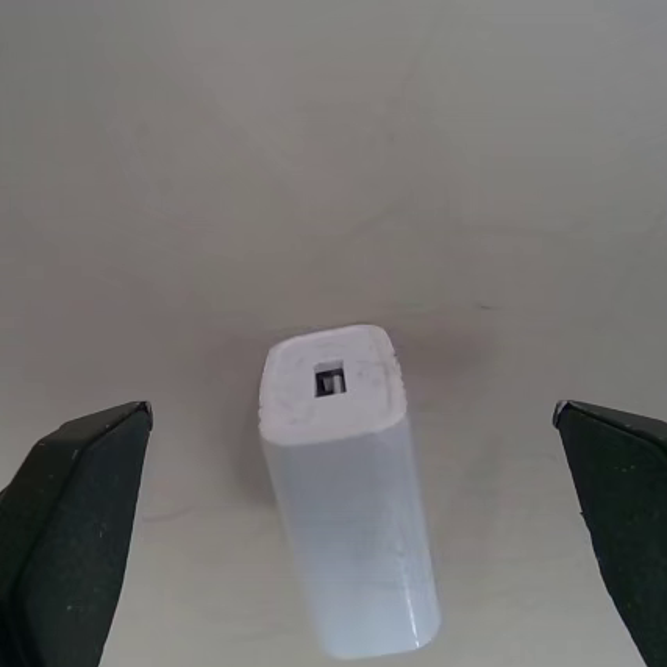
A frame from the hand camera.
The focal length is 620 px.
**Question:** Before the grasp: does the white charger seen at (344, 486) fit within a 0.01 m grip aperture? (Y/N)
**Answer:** N.

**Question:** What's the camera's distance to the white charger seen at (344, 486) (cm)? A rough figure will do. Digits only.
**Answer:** 9

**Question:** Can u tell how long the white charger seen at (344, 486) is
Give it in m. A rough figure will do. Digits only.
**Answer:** 0.06

